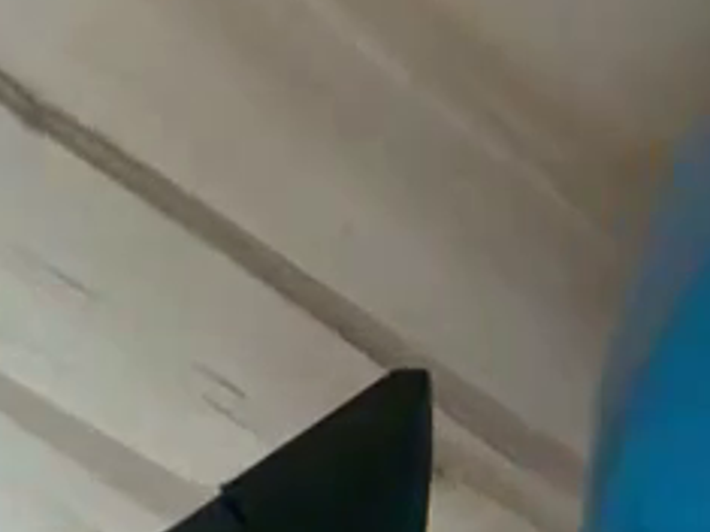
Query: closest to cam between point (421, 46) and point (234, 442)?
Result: Point (421, 46)
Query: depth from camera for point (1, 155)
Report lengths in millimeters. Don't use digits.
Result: One hundred fifty-five millimetres
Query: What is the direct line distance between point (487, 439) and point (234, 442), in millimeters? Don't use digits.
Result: Forty-three millimetres
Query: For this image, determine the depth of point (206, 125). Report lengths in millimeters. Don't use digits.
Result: One hundred fifty-two millimetres
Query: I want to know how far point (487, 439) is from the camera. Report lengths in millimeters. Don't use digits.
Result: One hundred seventy-two millimetres
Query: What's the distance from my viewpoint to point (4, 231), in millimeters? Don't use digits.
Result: One hundred sixty millimetres
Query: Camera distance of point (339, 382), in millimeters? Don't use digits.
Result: One hundred sixty-eight millimetres
